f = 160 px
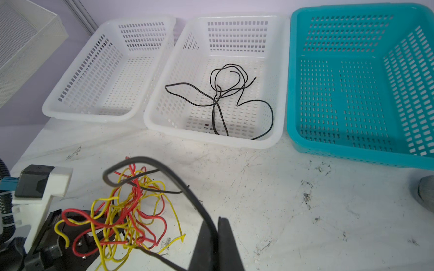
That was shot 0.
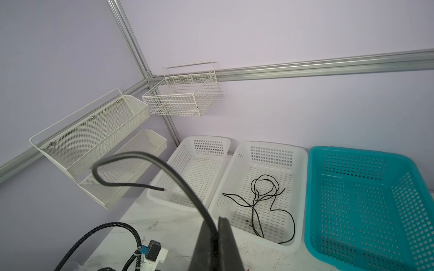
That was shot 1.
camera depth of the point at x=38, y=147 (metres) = 0.481
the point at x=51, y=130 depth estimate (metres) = 0.523
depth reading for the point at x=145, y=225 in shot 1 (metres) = 0.663
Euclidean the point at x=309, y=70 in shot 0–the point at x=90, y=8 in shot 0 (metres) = 0.763
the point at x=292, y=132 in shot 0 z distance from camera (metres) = 0.267
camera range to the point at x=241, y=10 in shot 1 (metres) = 0.469
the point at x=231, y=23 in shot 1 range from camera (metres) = 0.502
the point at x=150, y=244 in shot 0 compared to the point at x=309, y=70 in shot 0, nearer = point at x=150, y=244 in shot 0
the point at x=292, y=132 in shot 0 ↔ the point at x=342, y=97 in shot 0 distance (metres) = 0.234
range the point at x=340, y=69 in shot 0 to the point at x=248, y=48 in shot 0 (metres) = 0.247
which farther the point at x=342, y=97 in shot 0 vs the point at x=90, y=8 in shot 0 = point at x=90, y=8 in shot 0
